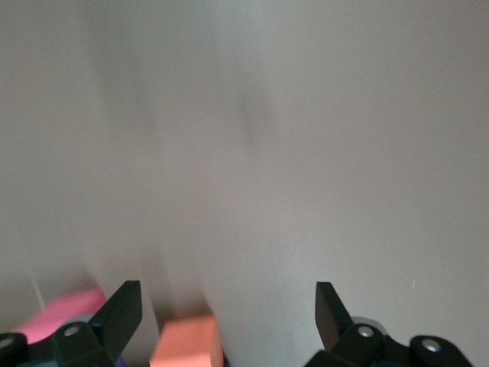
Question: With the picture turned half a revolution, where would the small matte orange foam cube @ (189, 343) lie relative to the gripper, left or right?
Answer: right

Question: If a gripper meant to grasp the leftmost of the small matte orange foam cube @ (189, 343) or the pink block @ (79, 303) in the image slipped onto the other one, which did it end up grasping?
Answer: the small matte orange foam cube

